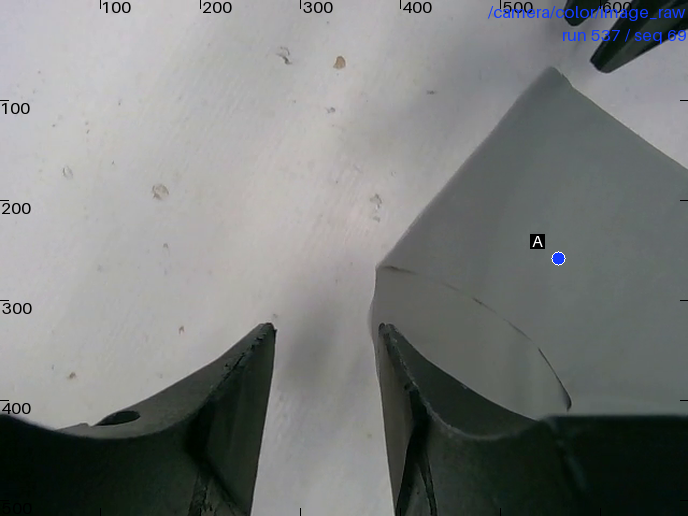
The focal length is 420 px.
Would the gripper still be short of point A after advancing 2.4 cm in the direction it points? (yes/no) yes
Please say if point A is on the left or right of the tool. Right!
